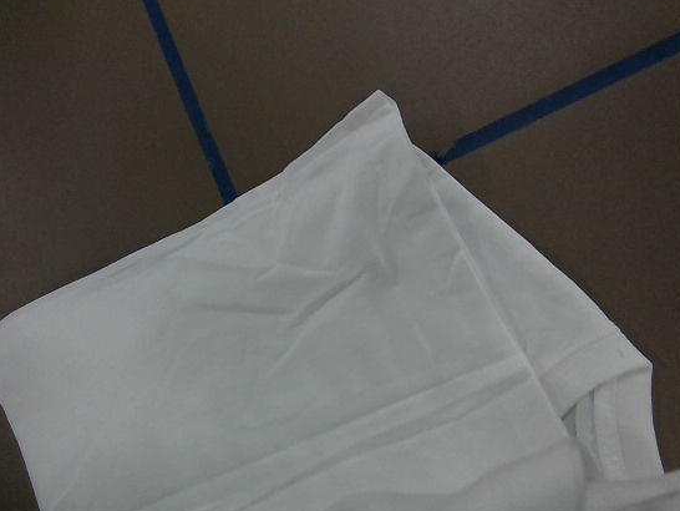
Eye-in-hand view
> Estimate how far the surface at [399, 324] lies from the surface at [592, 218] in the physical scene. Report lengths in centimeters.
12 centimeters
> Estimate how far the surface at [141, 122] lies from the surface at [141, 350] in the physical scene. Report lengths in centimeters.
15 centimeters
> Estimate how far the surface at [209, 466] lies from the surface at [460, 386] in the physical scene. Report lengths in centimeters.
16 centimeters
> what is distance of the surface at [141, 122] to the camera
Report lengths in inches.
15 inches
